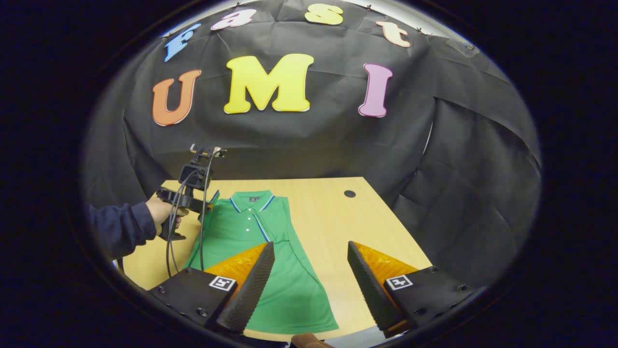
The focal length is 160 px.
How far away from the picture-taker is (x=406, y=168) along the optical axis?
0.807 m

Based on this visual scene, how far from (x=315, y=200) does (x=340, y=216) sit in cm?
13.1

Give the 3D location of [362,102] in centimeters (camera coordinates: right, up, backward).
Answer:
(23.7, 38.7, -59.0)

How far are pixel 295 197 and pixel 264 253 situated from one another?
20.11 inches

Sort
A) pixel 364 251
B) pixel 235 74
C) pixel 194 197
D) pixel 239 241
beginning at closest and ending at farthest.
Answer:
1. pixel 364 251
2. pixel 239 241
3. pixel 235 74
4. pixel 194 197

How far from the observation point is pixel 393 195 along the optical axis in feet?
3.046

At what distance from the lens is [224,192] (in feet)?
1.985

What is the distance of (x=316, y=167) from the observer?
750 millimetres

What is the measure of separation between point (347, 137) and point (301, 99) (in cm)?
28.7

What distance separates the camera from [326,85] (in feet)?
1.750

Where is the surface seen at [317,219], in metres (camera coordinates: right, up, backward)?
(0.026, -0.163, -0.526)

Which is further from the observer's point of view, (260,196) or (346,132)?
(346,132)

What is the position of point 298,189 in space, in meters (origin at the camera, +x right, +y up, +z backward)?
(-0.050, -0.054, -0.685)

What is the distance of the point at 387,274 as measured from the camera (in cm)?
7.7

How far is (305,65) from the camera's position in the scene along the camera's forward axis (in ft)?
1.548

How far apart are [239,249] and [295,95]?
0.646 meters

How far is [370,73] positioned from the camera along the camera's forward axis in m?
0.512

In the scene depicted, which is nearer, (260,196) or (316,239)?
(316,239)

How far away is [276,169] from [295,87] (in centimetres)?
42.6

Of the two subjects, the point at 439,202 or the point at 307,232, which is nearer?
the point at 307,232

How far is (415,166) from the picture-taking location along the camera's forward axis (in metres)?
0.792

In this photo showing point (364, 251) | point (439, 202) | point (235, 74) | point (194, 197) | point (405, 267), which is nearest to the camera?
point (405, 267)

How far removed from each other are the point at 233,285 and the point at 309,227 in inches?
17.53
